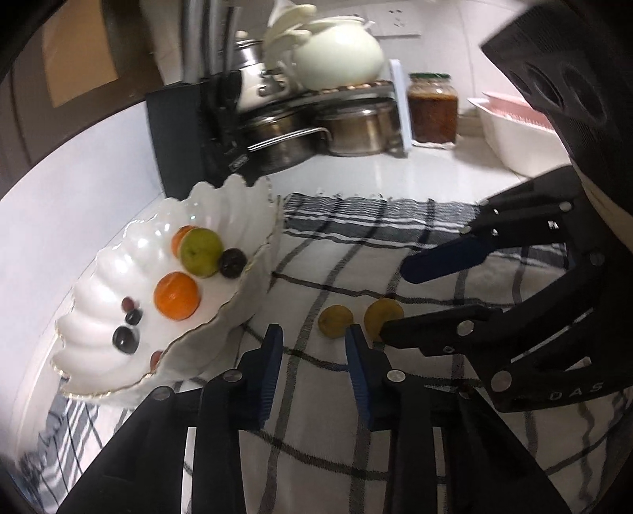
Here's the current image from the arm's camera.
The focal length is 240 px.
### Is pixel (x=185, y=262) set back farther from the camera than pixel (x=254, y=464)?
yes

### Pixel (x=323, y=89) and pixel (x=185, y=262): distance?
about 33.4 cm

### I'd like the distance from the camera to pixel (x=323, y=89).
about 31.7 cm

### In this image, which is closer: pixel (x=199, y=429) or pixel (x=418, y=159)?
pixel (x=199, y=429)

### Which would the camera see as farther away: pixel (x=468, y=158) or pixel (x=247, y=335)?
pixel (x=468, y=158)

